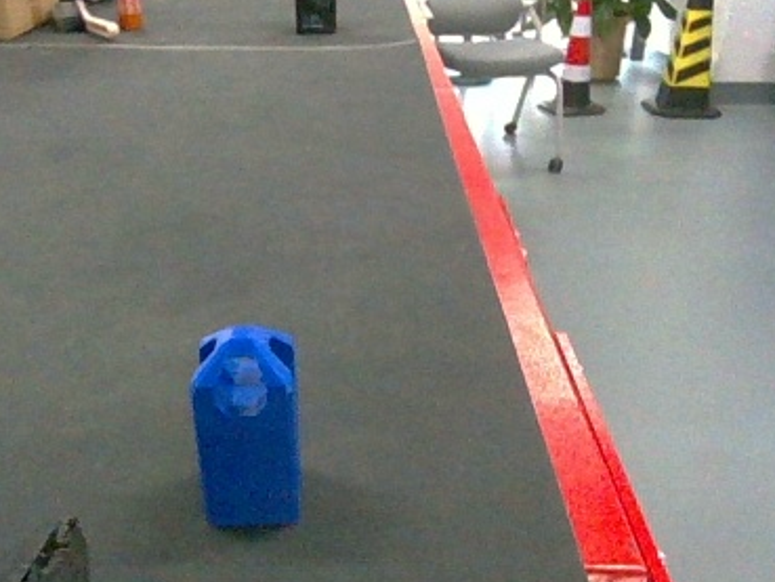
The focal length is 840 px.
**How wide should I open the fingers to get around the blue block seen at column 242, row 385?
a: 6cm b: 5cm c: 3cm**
b: 5cm

